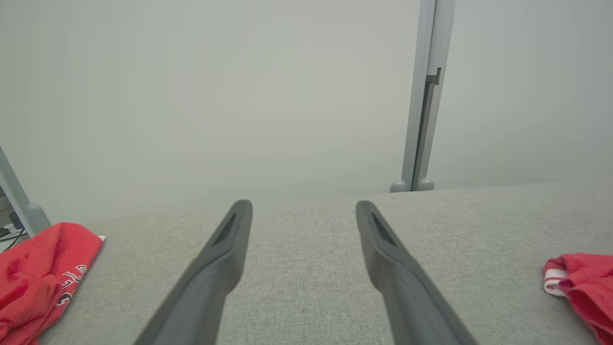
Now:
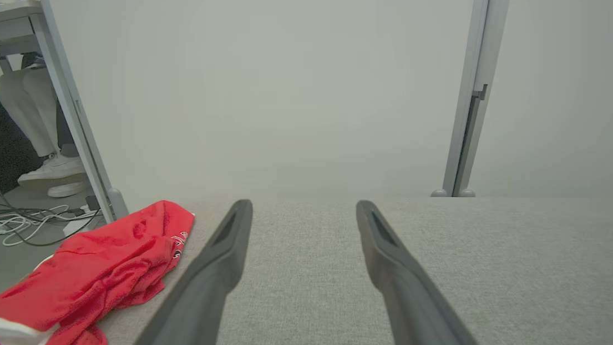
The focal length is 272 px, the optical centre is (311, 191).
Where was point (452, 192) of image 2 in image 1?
[411, 183]
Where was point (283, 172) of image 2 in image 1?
[230, 174]
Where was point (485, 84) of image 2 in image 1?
[439, 68]
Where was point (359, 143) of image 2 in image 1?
[311, 137]
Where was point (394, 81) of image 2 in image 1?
[343, 68]
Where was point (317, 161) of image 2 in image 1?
[266, 160]
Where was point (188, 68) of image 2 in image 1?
[105, 58]
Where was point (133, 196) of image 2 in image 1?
[57, 211]
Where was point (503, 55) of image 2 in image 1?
[456, 37]
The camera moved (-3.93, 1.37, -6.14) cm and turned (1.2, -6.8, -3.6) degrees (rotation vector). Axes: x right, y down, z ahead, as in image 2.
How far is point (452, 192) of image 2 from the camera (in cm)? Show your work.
In image 1: (411, 183)
Lens distortion: small
With the camera's turn undone = (411, 183) rotated by (-1.2, 6.8, 3.6) degrees = (450, 196)
Disparity in y = 196 - 192 = 4 px, too small to triangulate
Estimated depth: about 72.7 cm
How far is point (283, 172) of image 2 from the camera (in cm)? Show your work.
In image 1: (230, 174)
Lens distortion: small
With the camera's turn undone = (230, 174) rotated by (-1.2, 6.8, 3.6) degrees = (265, 176)
Disparity in x = 265 - 283 = -18 px
Pixels from centre = 265 - 311 = -46 px
Depth = (focal length * move right - pixels from centre * move ahead) / disparity = (272 * (-3.93) - (-46) * (-6.14)) / (-18) = (-1068.96 - 282.44) / (-18) = -1351.4 / (-18) = 75.1 cm
